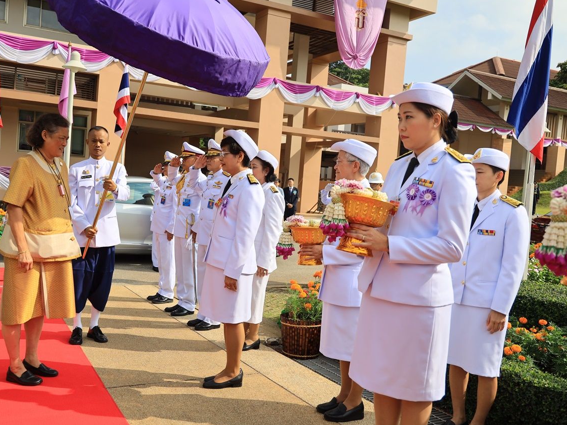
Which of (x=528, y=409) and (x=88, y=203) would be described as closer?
(x=528, y=409)

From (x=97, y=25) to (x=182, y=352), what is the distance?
3238 millimetres

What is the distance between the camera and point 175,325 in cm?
613

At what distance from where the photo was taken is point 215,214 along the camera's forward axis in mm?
4737

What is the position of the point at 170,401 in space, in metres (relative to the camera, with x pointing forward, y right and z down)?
(3.91, -0.84, 1.40)

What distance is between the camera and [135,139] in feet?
83.5

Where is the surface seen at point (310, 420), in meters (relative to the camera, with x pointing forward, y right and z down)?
(3.81, 0.19, 1.47)

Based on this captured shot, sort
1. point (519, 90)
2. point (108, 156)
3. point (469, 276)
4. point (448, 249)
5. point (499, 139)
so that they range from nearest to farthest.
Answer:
point (448, 249)
point (469, 276)
point (519, 90)
point (108, 156)
point (499, 139)

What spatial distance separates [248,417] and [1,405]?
1.71 metres

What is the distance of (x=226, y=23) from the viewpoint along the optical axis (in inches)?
132

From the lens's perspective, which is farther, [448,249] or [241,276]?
[241,276]

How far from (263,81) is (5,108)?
8875 mm

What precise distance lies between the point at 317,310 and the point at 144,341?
182 cm

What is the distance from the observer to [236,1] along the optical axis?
1886cm

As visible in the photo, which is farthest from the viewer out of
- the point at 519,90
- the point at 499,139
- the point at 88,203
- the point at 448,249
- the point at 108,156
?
the point at 499,139

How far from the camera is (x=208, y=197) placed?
6.95 m

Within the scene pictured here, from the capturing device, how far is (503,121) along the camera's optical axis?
91.1 ft

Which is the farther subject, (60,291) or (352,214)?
(60,291)

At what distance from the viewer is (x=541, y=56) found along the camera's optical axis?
22.4 feet

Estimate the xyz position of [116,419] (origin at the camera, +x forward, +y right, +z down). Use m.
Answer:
(3.49, -1.12, 1.38)

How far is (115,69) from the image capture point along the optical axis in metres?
16.8

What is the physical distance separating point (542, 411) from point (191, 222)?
489 centimetres

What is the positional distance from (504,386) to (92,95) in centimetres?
1627
